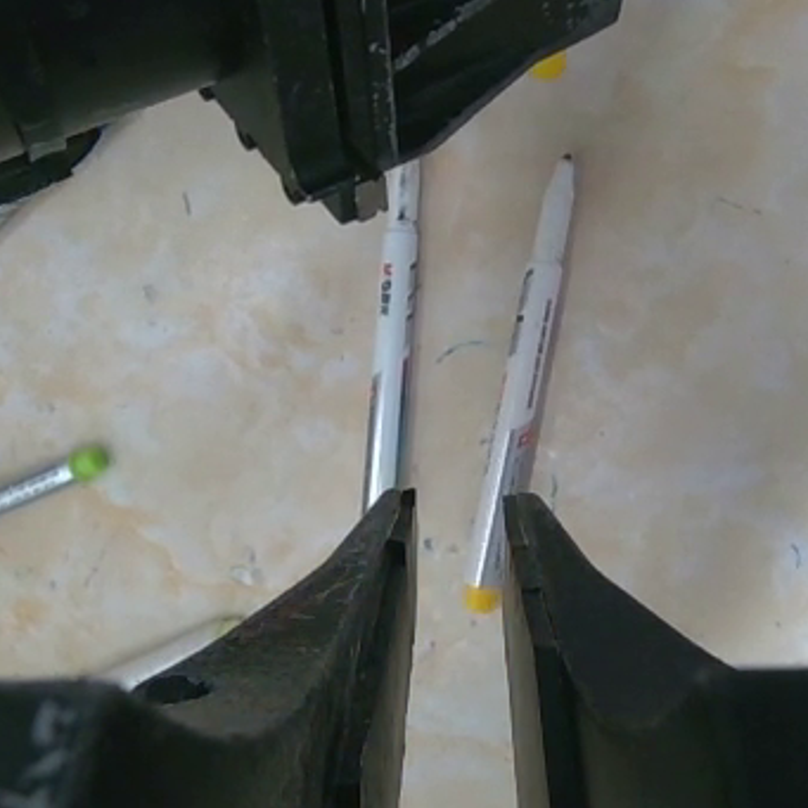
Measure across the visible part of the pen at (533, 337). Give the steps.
True span ≈ 13.2 cm
Edges: (478, 612), (570, 157)
Span in the image = √((570 - 478)² + (612 - 157)²) = 464 px
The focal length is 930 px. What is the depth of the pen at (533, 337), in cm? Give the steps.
Depth = focal length × true span / span in the image = 930 × 13.2 / 464 = 26.5 cm
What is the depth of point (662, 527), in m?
0.257
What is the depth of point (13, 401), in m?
0.317
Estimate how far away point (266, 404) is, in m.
0.290
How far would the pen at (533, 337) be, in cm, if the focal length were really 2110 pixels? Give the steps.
Depth = focal length × true span / span in the image = 2110 × 13.2 / 464 = 60.0 cm
